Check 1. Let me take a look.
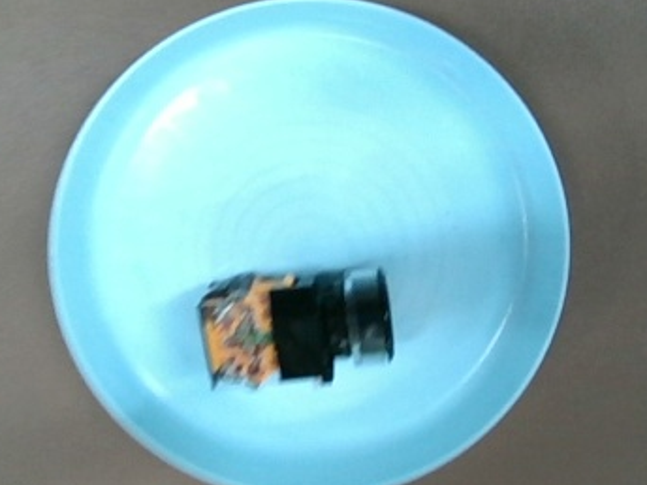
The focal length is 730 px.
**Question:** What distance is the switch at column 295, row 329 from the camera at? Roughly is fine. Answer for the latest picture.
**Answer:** 25 centimetres

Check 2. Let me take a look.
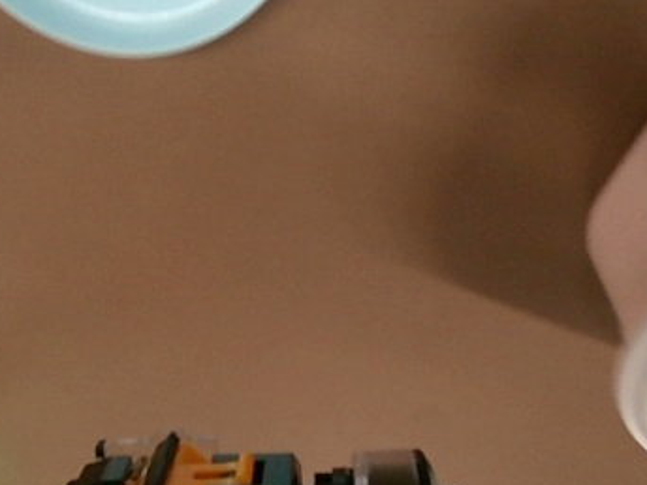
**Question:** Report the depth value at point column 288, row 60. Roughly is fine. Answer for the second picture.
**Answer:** 38 centimetres

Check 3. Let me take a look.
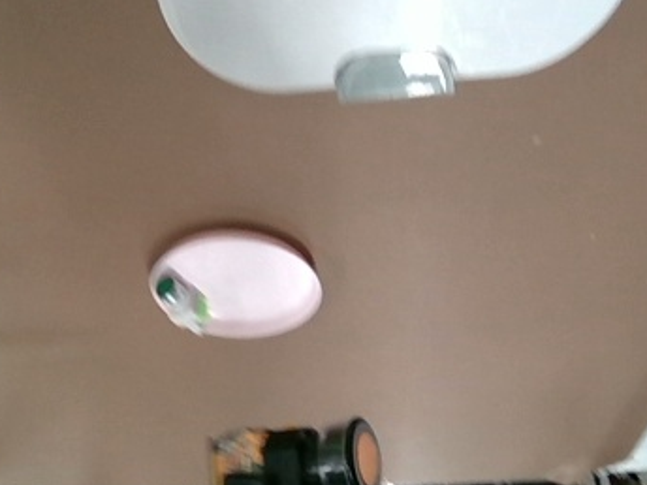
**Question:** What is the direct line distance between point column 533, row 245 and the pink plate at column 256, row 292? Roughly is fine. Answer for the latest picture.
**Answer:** 30 centimetres

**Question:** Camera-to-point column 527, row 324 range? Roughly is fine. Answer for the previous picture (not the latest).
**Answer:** 47 centimetres

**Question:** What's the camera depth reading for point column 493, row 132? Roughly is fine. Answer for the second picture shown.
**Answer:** 41 centimetres

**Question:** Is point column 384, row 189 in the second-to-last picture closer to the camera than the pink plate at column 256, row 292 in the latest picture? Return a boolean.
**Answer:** true

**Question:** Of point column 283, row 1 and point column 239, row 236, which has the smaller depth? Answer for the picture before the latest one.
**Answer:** point column 283, row 1

